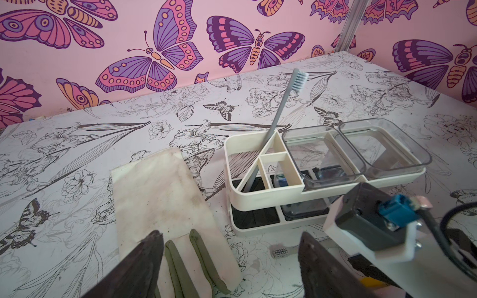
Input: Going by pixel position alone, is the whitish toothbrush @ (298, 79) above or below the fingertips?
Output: In the picture, the whitish toothbrush @ (298, 79) is above the fingertips.
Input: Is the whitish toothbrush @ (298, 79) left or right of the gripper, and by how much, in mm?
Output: 72 millimeters right.
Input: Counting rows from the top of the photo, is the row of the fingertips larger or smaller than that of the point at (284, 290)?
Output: The row number is smaller for the fingertips.
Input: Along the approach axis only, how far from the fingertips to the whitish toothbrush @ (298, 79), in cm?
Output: 12.6 centimeters more.
